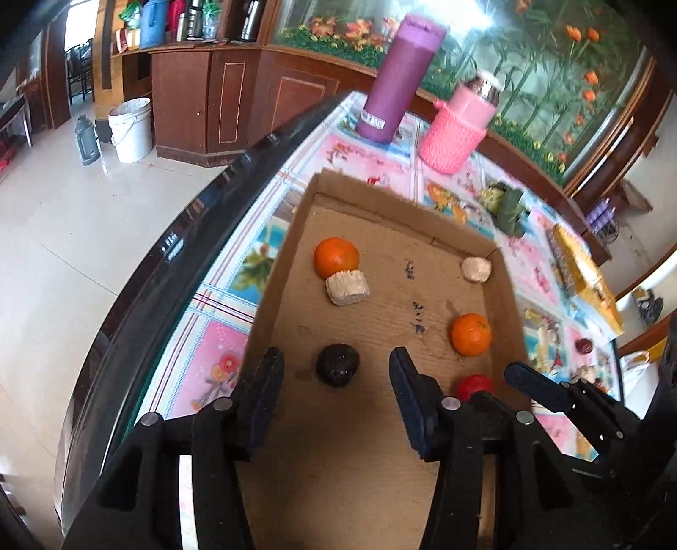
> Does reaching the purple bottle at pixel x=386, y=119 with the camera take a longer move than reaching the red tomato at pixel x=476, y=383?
yes
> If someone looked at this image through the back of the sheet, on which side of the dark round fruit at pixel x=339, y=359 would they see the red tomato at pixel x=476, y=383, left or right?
left
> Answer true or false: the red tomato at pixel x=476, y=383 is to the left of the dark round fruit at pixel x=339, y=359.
false
